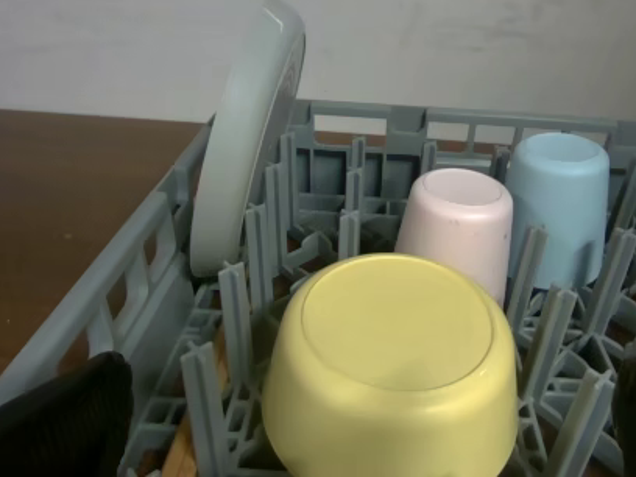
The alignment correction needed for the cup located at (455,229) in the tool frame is 4 cm right and 6 cm down.
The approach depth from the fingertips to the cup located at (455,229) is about 16 cm.
